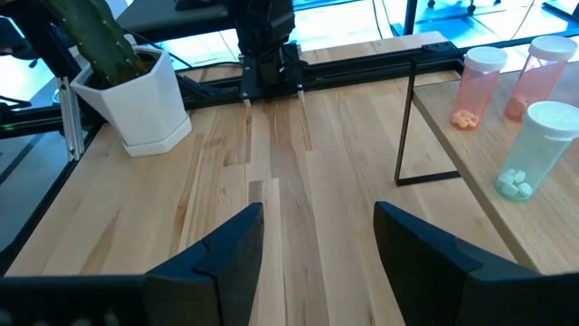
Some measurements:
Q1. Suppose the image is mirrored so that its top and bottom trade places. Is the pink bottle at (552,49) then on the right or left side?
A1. right

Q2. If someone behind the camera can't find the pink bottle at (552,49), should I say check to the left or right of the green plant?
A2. right

